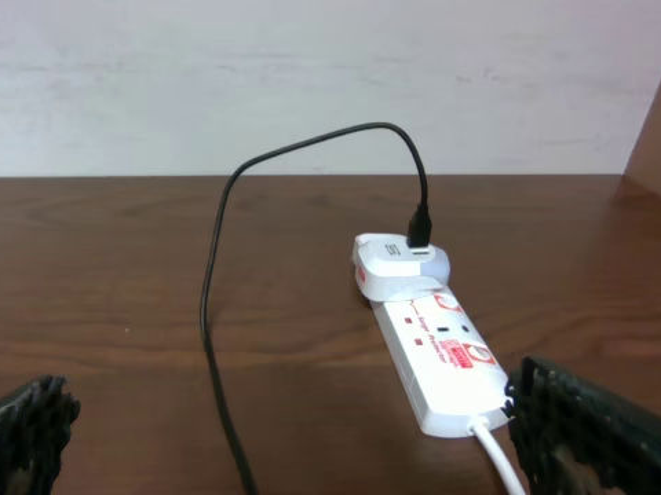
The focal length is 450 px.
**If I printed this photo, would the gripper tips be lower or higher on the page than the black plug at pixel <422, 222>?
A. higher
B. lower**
B

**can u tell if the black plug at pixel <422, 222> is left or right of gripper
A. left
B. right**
B

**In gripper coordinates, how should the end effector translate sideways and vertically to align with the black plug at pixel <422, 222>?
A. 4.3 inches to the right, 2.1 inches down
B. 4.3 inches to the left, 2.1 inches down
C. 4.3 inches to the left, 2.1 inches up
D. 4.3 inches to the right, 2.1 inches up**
A

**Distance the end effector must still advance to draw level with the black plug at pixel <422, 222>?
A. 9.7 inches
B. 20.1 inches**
A

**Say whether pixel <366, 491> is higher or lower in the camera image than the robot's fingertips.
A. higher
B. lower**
B

